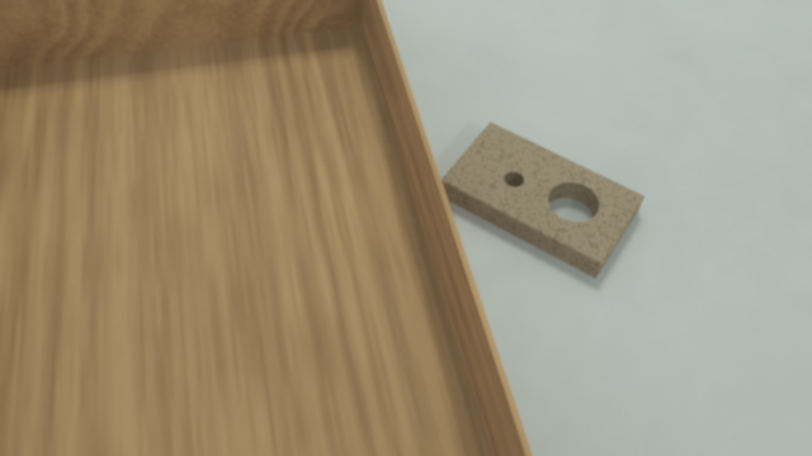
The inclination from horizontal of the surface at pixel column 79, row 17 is 90 degrees.
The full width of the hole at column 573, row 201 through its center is 0.7 inches.
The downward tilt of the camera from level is 53 degrees.
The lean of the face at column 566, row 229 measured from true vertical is 90 degrees.
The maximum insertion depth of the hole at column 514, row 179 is 0.3 inches.
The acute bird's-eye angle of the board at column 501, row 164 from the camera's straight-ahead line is 59 degrees.
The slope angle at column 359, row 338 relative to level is 0 degrees.
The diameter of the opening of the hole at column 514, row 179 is 0.3 inches.
